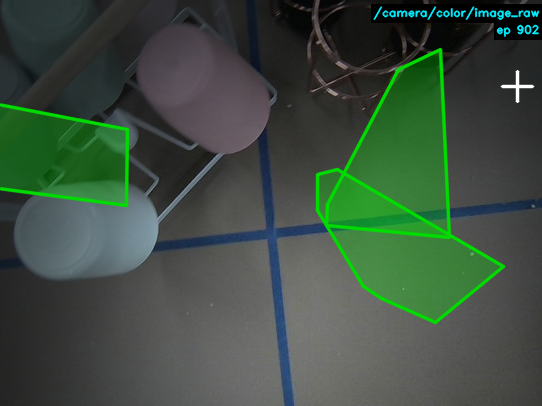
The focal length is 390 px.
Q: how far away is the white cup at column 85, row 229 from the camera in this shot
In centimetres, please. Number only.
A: 24.2
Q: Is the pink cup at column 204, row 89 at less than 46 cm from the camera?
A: Yes
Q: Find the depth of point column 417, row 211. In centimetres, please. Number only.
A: 39.7
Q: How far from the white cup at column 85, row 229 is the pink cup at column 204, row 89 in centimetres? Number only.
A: 11.6
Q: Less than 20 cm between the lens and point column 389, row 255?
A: No
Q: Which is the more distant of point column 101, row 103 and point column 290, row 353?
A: point column 290, row 353
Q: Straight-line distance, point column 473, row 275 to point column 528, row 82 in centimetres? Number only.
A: 20.4
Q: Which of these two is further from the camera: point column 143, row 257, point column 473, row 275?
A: point column 473, row 275
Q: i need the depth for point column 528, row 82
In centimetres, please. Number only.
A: 39.9
